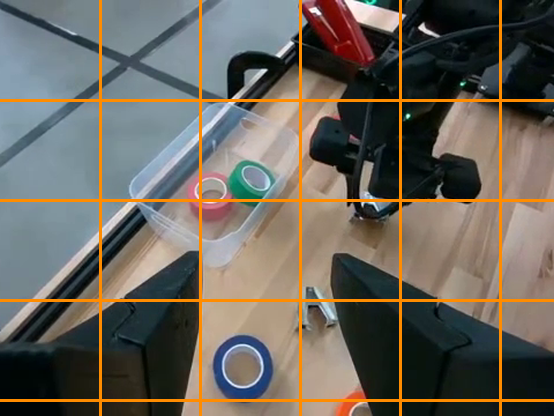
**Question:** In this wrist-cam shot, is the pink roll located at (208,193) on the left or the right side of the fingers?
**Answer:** left

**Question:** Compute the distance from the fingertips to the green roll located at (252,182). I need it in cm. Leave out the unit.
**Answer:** 39.7

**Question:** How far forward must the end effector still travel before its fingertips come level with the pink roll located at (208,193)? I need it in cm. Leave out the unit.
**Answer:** 39.3

